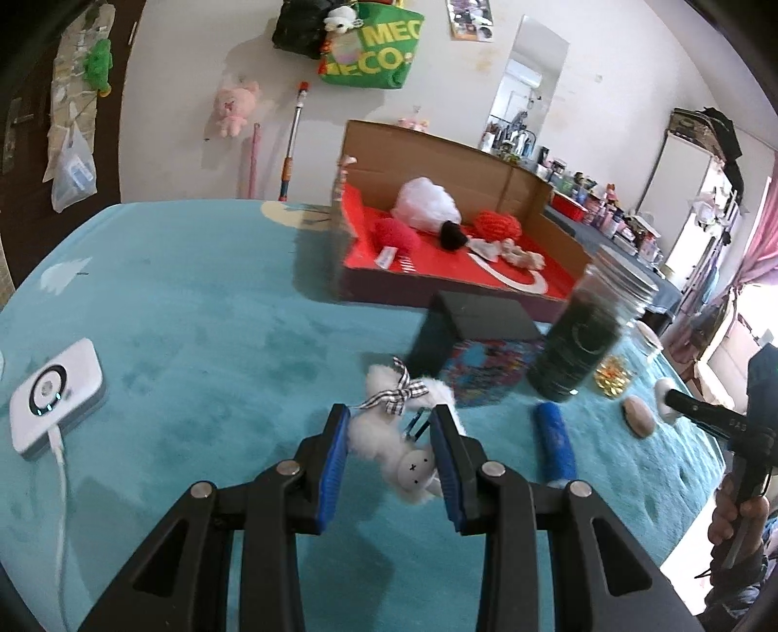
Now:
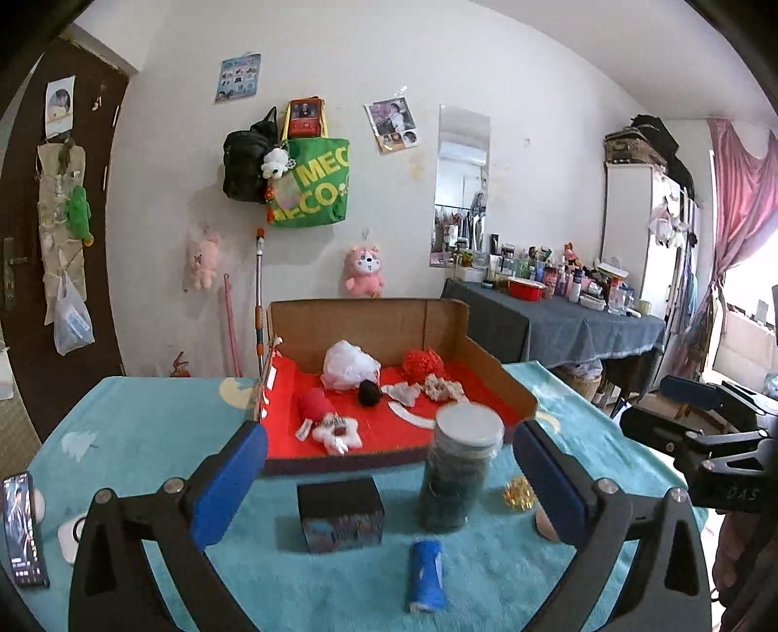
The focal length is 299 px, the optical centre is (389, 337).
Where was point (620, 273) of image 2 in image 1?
[653, 232]
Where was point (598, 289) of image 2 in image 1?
[631, 237]
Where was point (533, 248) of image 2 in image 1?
[579, 174]
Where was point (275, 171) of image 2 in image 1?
[340, 26]
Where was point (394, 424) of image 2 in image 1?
[479, 273]
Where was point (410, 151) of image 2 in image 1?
[482, 45]
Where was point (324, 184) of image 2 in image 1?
[390, 48]
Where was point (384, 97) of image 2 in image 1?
out of view
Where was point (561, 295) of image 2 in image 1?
[596, 227]
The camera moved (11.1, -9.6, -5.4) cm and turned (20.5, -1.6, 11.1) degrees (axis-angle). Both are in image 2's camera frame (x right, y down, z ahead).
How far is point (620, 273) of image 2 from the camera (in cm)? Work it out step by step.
In image 1: (653, 232)
Lens distortion: too large to triangulate
Depth by eye ≈ 139.2 cm
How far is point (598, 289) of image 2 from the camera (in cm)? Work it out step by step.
In image 1: (631, 237)
Lens distortion: too large to triangulate
Depth by eye ≈ 131.7 cm
